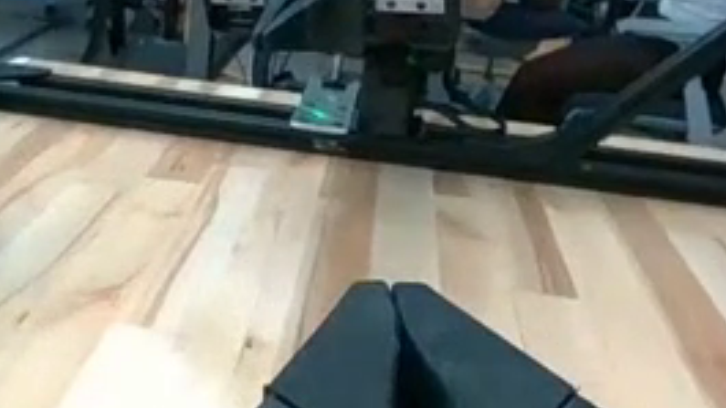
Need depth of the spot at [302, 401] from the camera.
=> Depth: 0.074 m.
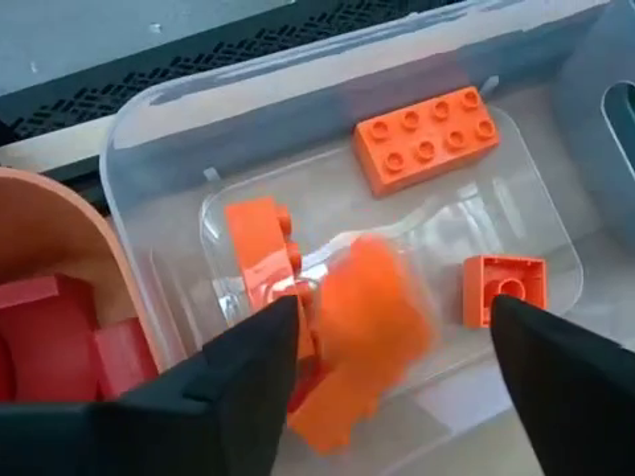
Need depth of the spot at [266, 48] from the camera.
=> Depth: 0.530 m.
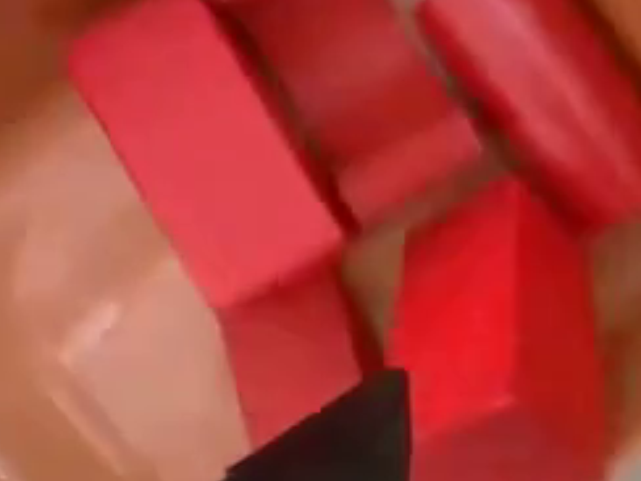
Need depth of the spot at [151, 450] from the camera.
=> Depth: 0.219 m.
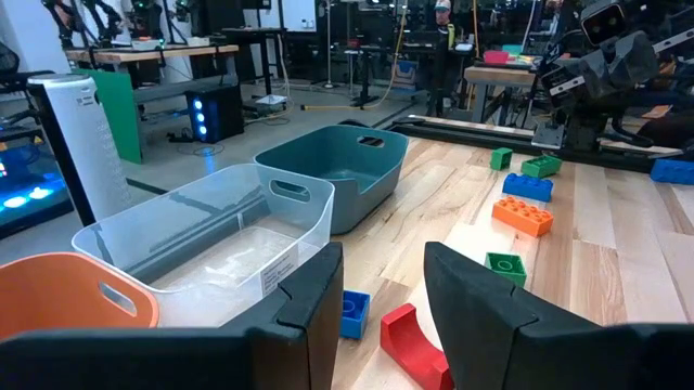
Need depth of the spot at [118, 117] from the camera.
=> Depth: 2.467 m.
